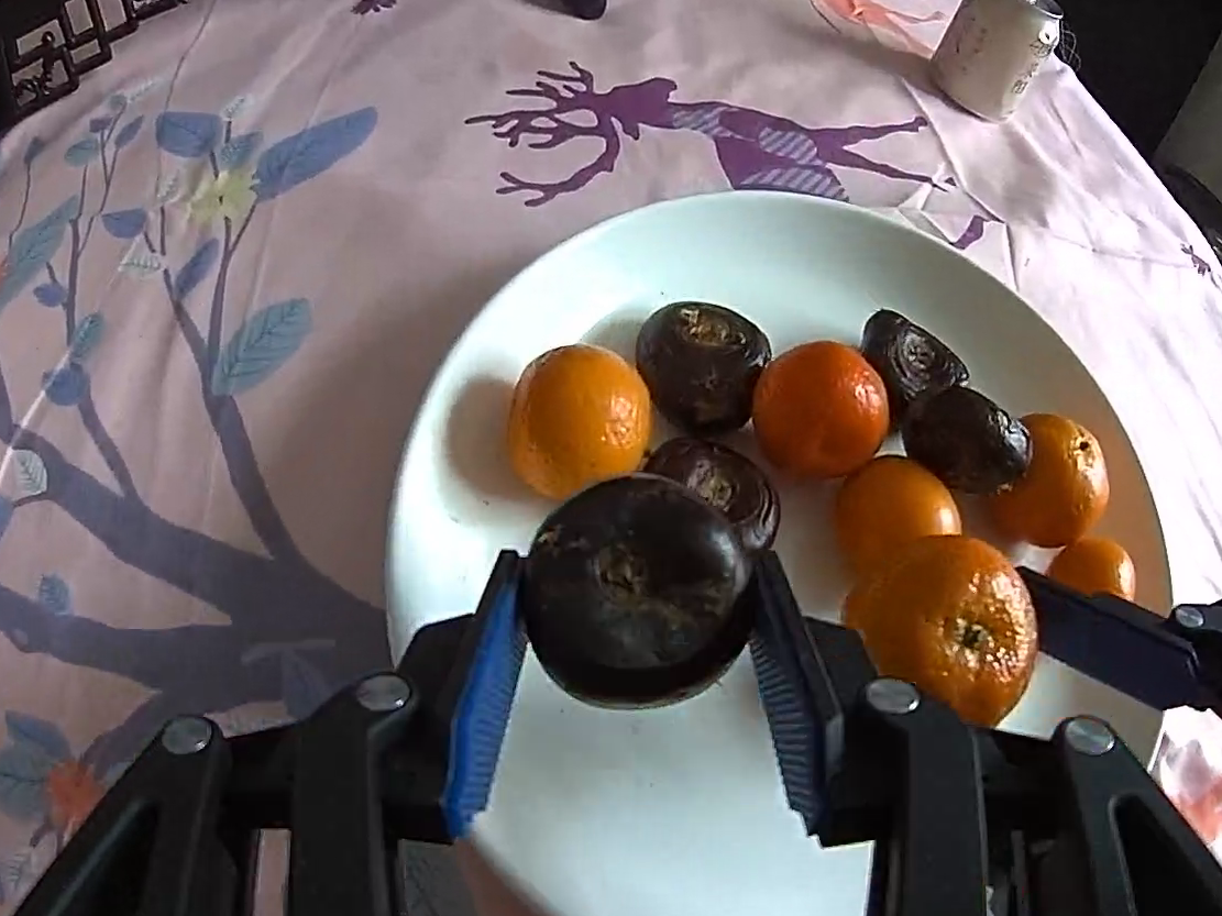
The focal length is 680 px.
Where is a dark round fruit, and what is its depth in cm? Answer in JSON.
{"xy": [631, 597], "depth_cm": 10.6}
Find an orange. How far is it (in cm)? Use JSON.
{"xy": [582, 408], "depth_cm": 16.5}
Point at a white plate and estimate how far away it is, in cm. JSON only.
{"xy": [649, 830], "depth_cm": 14.5}
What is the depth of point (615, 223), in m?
0.209
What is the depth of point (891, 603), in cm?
12.5
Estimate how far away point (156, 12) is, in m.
0.256
